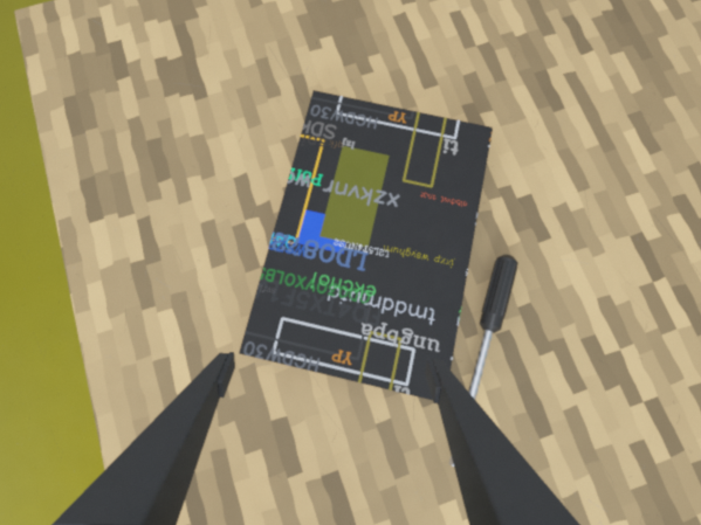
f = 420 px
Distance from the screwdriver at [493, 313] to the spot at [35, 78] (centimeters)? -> About 34.6 cm
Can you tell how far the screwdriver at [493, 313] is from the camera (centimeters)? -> About 24.8 cm
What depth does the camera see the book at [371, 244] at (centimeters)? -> About 25.4 cm
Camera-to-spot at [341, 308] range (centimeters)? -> About 24.5 cm
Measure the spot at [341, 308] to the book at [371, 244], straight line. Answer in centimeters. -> About 4.2 cm
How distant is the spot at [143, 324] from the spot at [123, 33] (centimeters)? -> About 21.1 cm
